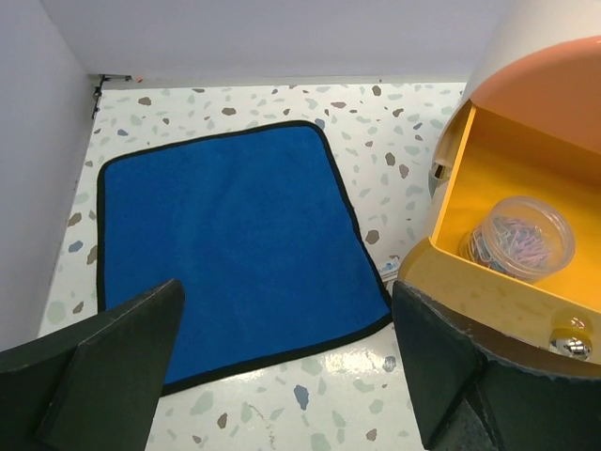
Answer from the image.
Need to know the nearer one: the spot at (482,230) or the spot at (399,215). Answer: the spot at (482,230)
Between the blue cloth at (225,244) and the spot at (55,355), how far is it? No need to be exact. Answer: 33 cm
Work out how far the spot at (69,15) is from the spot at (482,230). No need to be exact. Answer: 53 cm
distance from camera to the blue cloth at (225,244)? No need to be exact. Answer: 40 cm
